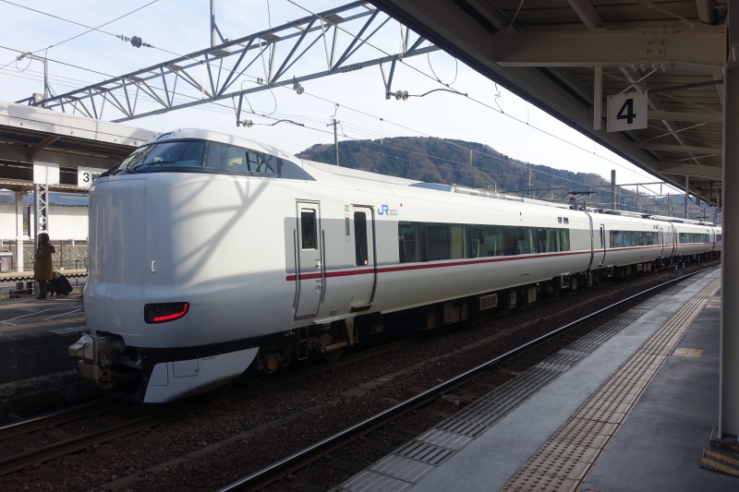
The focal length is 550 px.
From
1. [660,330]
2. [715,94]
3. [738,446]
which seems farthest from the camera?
[660,330]

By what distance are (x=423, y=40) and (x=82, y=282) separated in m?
14.6

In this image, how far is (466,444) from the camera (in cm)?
515

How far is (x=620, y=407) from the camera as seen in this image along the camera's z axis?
235 inches

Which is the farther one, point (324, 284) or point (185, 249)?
point (324, 284)

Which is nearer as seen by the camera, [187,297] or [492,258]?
[187,297]

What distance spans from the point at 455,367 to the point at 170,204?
5.02 m

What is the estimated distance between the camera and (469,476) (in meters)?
4.37

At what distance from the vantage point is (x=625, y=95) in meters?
8.30

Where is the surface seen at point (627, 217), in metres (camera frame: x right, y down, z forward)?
(10.85, -1.20, 23.20)

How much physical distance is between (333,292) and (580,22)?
466 cm

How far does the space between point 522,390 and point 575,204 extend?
1519cm

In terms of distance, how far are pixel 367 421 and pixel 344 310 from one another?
225cm

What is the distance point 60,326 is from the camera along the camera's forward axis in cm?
817

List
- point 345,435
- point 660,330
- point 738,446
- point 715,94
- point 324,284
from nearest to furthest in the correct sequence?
point 738,446 → point 345,435 → point 324,284 → point 715,94 → point 660,330

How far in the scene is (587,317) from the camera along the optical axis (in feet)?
41.4

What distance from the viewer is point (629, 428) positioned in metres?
5.27

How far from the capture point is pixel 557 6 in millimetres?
6492

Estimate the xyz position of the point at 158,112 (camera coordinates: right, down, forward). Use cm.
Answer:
(-610, -387, 1595)

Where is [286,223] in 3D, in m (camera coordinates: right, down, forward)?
(-1.02, -0.27, 6.81)

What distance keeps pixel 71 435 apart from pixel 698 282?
2275 centimetres

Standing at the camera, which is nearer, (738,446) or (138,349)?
(738,446)

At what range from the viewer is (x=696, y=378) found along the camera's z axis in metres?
6.99
